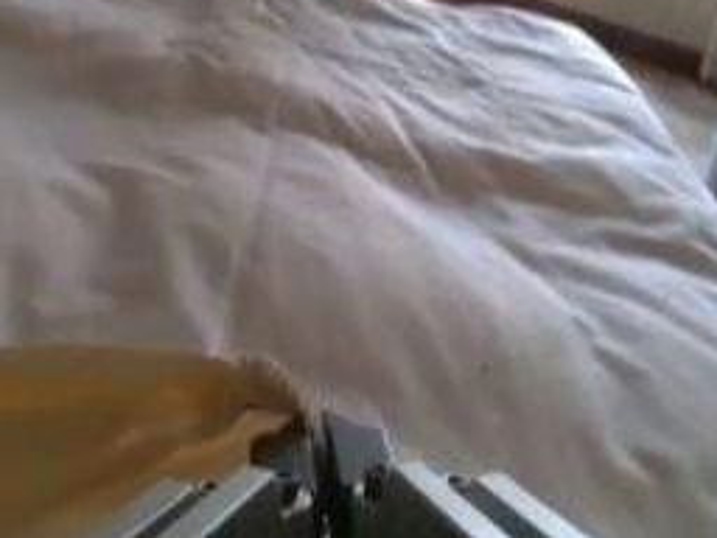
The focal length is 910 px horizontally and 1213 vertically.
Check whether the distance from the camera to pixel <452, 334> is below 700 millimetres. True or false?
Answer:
true
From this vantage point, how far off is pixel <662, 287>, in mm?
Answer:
The distance between the lens and pixel <662, 287> is 672 millimetres.
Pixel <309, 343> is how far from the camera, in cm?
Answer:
The range from the camera to pixel <309, 343> is 48.8 centimetres.
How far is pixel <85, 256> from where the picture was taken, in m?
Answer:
From the lens, pixel <85, 256> is about 0.495 metres away.
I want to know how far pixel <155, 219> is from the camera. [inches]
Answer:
Pixel <155, 219> lies at roughly 21.2 inches from the camera.
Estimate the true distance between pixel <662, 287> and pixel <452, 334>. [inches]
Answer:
Pixel <662, 287> and pixel <452, 334> are 8.2 inches apart.
